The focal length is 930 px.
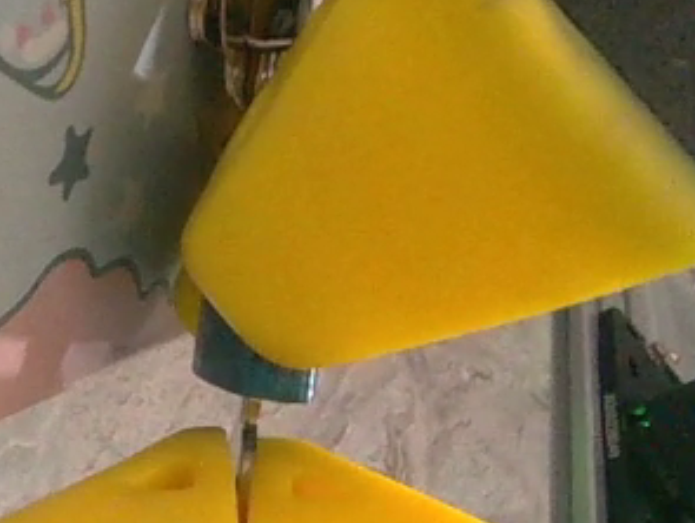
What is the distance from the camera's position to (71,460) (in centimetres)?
21.1

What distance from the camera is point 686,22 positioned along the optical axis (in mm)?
66

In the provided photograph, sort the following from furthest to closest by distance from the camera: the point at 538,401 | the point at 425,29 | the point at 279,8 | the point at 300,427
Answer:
the point at 538,401, the point at 300,427, the point at 279,8, the point at 425,29

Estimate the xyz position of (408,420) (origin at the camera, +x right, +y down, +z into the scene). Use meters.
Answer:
(0.020, 0.054, 0.332)

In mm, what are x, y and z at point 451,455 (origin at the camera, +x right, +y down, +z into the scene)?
(35, 67, 341)

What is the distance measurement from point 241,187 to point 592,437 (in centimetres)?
39.6

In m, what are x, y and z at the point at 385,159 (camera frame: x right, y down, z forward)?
(0.003, -0.008, 0.070)

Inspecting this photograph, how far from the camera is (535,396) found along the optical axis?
1.380 ft

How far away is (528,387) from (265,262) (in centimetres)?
35.9

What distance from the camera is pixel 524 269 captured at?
0.236 ft

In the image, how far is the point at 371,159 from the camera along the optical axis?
7.0 centimetres

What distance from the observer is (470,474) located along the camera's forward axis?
1.131 feet

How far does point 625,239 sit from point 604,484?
1.254 ft

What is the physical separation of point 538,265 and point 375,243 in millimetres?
12

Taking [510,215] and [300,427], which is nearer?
[510,215]

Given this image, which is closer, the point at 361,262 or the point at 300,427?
the point at 361,262

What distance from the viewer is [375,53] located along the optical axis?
0.067 meters

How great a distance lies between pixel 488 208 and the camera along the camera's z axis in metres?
0.070

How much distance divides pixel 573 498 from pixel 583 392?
76 mm

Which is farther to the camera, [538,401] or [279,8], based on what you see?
[538,401]

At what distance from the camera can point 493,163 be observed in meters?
0.069

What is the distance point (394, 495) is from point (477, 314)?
17mm

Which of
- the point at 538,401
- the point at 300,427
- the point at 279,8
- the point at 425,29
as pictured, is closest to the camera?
the point at 425,29
